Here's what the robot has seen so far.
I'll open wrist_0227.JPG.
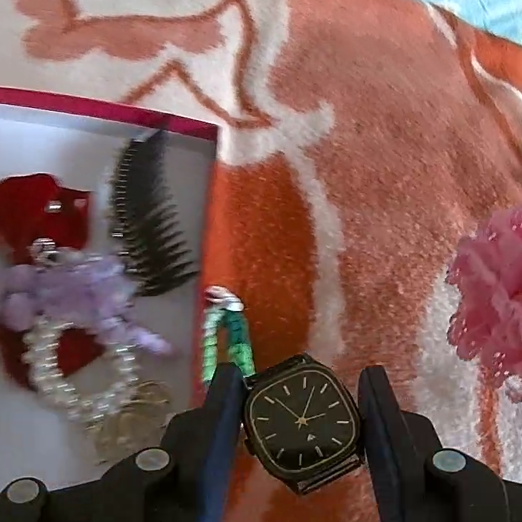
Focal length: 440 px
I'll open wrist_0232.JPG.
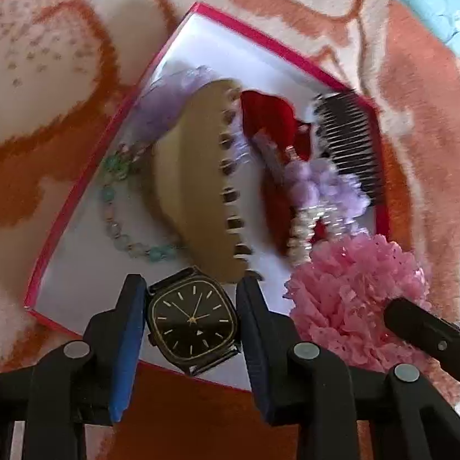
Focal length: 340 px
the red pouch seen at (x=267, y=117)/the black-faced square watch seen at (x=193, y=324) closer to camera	The black-faced square watch.
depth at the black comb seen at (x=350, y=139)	26.8 centimetres.
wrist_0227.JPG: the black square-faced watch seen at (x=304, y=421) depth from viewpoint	10.8 centimetres.
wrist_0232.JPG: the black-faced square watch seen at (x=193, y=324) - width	3.1 centimetres.
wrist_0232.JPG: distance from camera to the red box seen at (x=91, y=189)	18.3 centimetres.
